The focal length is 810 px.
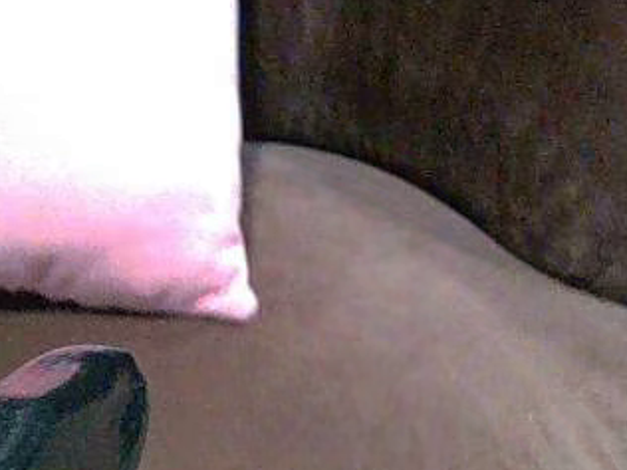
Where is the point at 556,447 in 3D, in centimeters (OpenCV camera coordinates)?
(12.7, 11.1, 41.2)

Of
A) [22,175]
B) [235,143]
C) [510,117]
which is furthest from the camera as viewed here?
[510,117]

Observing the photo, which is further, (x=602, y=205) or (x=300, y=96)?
(x=300, y=96)

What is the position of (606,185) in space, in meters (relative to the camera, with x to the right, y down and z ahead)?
(0.181, -0.030, 0.502)

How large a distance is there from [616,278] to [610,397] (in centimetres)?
10.2

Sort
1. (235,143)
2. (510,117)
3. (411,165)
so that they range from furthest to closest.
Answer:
(411,165)
(510,117)
(235,143)

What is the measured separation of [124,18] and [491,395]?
27.7cm

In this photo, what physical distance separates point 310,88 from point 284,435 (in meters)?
0.33

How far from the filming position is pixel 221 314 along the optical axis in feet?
1.46

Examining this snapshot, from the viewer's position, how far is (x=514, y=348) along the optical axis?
0.47m

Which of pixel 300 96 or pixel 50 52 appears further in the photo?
pixel 300 96

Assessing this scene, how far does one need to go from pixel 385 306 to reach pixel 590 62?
19.0 cm

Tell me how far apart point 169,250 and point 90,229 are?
41mm

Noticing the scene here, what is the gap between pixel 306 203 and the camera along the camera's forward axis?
1.898ft

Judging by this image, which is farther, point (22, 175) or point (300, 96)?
point (300, 96)

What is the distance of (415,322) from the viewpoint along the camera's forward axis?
0.47m

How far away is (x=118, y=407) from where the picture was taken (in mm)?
92

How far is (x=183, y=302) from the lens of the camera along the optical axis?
439 mm

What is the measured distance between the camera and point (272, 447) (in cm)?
38.3

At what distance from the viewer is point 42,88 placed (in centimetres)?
40.9

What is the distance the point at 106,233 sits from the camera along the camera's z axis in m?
0.41

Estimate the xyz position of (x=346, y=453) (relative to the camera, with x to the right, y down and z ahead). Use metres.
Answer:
(0.016, 0.106, 0.385)
